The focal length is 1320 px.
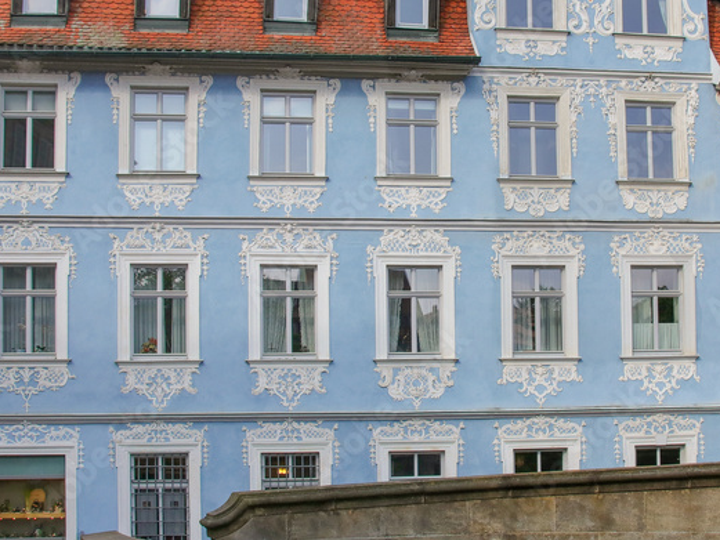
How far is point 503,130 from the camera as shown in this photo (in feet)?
71.7

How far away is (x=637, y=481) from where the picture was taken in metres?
10.1

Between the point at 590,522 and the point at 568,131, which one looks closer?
the point at 590,522

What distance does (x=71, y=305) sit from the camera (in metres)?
21.2

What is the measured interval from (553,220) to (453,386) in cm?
322

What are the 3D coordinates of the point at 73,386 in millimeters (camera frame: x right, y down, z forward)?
(-4475, 1815, 21140)

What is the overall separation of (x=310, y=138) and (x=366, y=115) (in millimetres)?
1010

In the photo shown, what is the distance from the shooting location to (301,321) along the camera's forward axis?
844 inches

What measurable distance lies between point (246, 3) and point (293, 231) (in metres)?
4.07

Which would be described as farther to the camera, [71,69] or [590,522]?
[71,69]

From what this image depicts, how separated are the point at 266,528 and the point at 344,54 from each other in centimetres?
1206

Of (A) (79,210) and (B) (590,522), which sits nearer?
(B) (590,522)

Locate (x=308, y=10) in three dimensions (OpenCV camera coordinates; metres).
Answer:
(-0.86, -4.36, 22.12)

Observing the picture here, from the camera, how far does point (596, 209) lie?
71.7ft

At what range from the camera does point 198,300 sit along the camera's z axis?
69.9 ft

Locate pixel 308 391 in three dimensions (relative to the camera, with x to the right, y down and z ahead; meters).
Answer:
(-0.81, 1.94, 21.25)

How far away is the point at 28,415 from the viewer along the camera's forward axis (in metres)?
21.1

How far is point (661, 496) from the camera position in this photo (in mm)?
10084

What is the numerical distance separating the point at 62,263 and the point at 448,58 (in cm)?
698

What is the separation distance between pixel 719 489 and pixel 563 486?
1.22 meters

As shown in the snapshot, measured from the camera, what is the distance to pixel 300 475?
69.7ft
